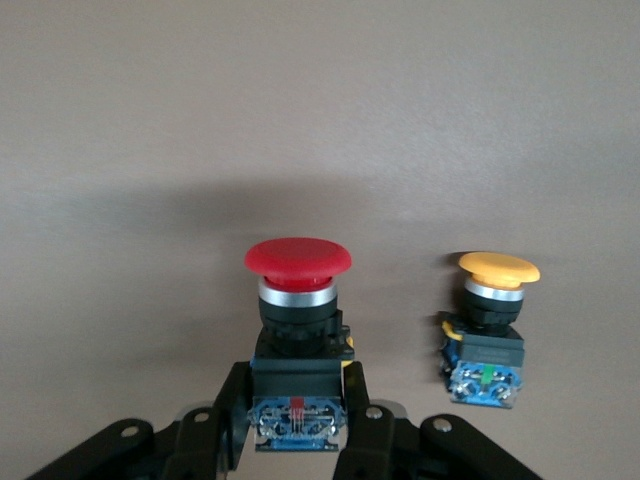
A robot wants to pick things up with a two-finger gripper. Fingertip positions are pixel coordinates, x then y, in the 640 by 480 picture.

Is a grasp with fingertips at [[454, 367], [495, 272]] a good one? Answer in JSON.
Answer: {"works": false, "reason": "too_narrow"}

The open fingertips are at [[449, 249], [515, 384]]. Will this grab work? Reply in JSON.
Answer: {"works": true}

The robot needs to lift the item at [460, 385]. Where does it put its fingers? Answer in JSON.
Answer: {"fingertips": [[422, 316], [527, 326]]}

